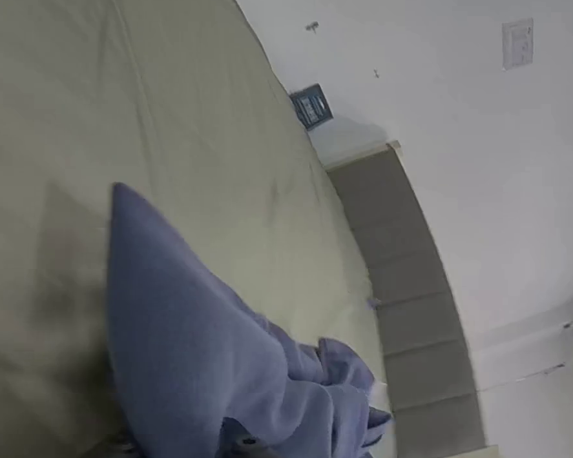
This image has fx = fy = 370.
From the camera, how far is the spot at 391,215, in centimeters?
approximately 131.5 centimeters
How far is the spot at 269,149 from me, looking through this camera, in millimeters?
approximately 500 millimeters
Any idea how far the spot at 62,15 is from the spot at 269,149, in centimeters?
approximately 36.8 centimeters
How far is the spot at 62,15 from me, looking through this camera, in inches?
approximately 5.6 inches
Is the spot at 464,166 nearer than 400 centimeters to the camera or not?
yes
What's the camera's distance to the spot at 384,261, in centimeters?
approximately 123.0 centimeters
